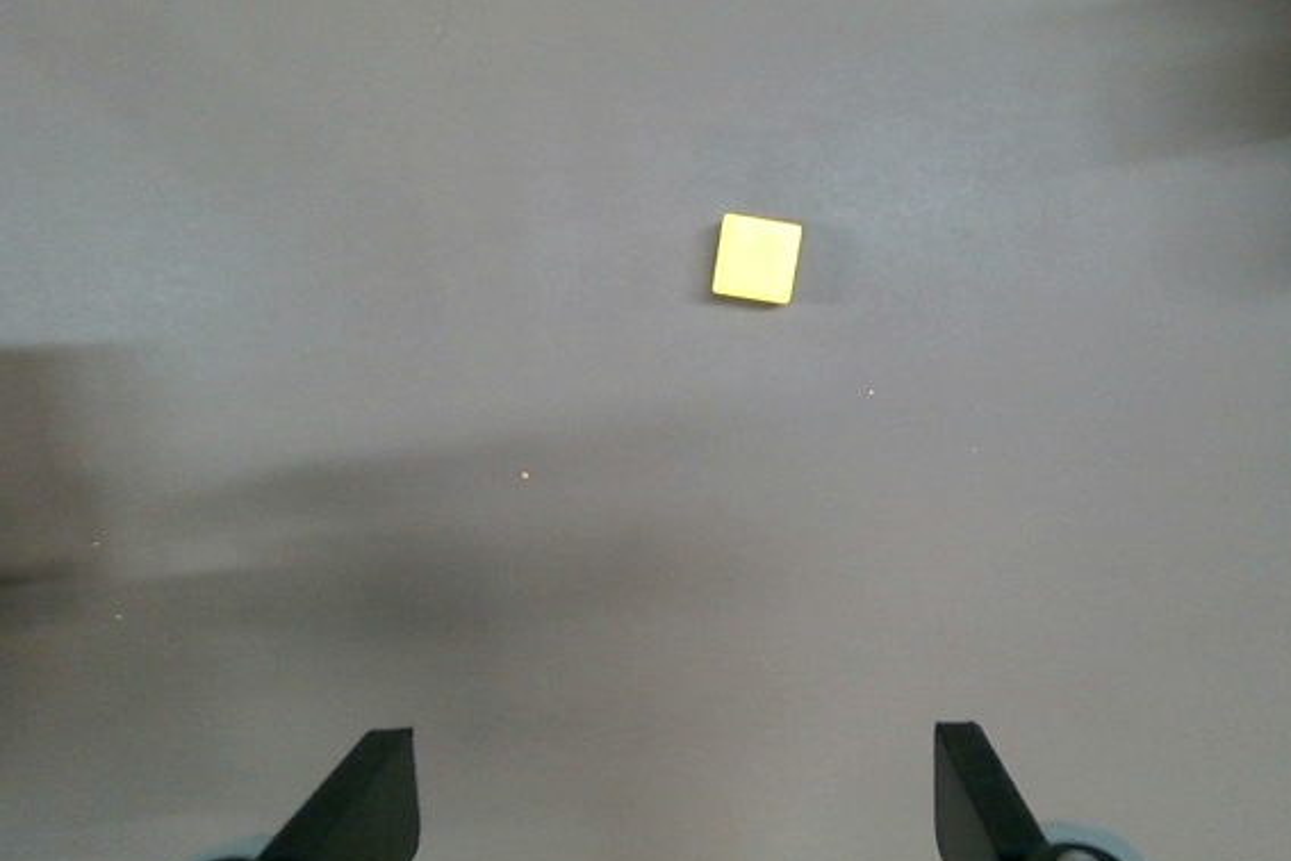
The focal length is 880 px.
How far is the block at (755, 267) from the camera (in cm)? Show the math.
True size ≈ 5.4 cm
Edge pixels: (750, 304), (763, 216)
Size in pixels = sqrt((763 - 750)^2 + (304 - 216)^2) = 89 px
Depth = focal length * true size / size in pixels = 880 * 5.4 / 89 = 53.4 cm
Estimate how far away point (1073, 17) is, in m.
0.57
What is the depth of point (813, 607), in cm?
62.6
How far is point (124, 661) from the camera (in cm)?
63.6
